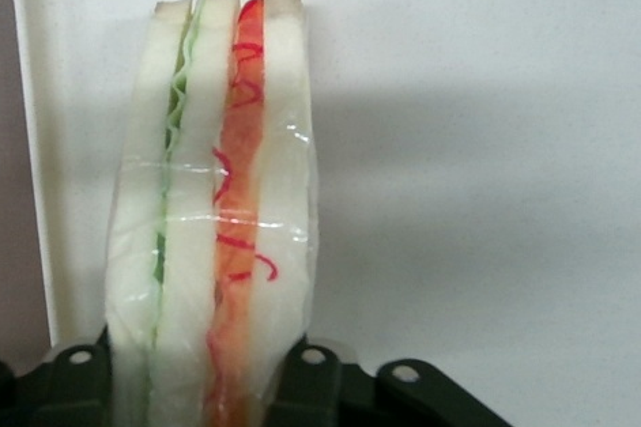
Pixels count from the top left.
Distance from the claw tips to the sandwich at (212, 218) is estimated at 2.0 inches.
The along-axis distance from the fingertips to the tray at (493, 56) works out to 1.9 inches.
Pointing the fingers straight at the tray at (493, 56) calls for a shift of 4.0 inches to the right and 3.1 inches up.
